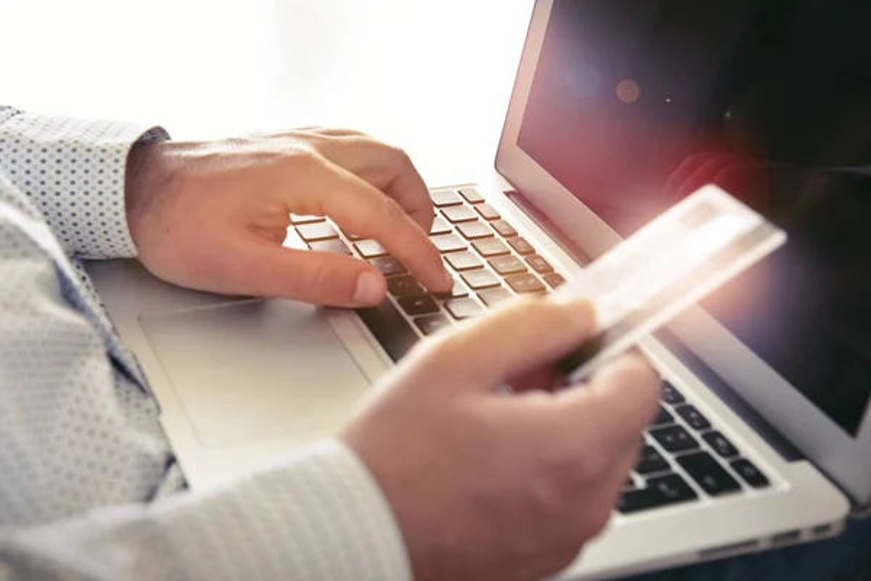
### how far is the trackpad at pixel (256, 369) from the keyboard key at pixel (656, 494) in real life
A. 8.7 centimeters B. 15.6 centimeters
B. 15.6 centimeters

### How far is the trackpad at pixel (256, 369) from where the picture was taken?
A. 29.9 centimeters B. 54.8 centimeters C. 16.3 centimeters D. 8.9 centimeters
B. 54.8 centimeters

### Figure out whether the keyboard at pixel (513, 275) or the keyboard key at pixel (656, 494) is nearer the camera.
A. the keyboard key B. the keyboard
A. the keyboard key

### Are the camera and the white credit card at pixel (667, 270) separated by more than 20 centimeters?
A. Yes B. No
A. Yes

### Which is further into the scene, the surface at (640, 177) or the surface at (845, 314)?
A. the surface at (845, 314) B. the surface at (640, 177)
B. the surface at (640, 177)

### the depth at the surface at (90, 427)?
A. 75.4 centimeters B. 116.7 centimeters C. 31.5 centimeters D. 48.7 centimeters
D. 48.7 centimeters

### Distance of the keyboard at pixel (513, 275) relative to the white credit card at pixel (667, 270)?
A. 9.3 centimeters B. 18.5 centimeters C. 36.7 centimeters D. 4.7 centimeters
B. 18.5 centimeters

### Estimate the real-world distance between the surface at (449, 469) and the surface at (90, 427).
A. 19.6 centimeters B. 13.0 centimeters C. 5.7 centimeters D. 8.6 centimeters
B. 13.0 centimeters

